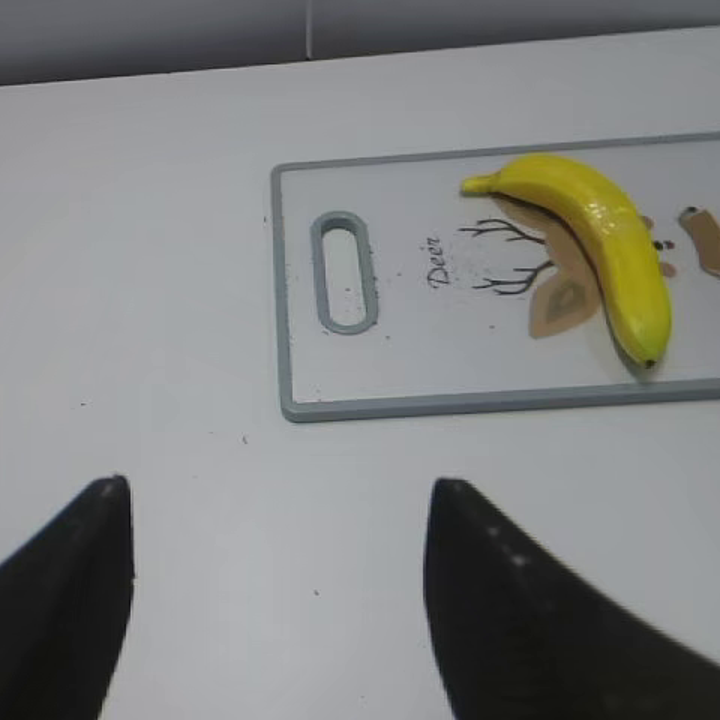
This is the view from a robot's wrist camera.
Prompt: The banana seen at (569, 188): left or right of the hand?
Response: right

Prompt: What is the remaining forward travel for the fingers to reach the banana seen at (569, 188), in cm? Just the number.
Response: 39.9

